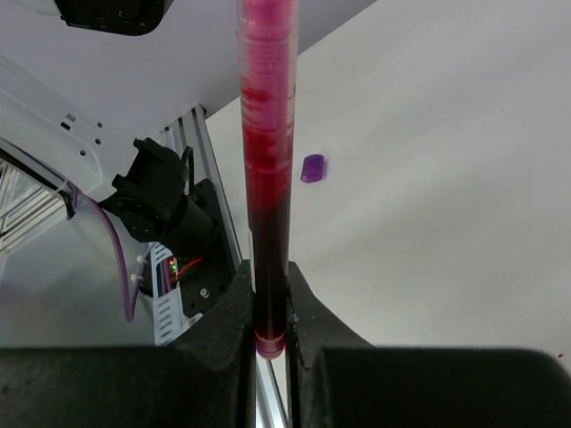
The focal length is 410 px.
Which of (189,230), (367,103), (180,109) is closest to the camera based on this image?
(189,230)

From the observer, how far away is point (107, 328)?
0.521m

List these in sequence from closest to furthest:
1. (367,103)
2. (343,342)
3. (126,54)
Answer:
(343,342), (367,103), (126,54)

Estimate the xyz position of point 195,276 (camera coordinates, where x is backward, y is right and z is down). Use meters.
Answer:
(-0.477, -0.105, 0.073)

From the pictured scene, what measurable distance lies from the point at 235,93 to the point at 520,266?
1.839ft

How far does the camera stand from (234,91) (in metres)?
0.735

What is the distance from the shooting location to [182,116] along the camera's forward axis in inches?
28.98

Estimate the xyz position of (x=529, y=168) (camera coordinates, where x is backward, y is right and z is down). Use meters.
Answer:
(-0.364, 0.214, -0.040)

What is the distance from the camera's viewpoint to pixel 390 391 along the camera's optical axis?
0.032 meters

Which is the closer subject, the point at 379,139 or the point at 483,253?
the point at 483,253

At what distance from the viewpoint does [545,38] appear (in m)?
0.435

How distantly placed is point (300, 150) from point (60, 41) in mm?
403

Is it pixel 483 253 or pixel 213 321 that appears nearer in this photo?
pixel 213 321

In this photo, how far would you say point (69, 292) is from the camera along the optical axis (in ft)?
1.993

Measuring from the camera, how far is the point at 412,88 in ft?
1.613

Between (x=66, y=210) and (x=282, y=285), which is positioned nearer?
(x=282, y=285)

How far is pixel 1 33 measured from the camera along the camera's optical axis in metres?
0.575

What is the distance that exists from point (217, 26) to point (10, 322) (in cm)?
57.6

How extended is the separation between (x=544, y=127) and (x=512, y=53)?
0.378 feet

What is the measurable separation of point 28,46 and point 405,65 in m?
0.539

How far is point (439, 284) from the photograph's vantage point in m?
0.346

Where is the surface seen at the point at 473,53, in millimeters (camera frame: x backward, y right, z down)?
(-474, 216, -184)

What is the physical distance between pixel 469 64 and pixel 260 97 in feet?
1.553
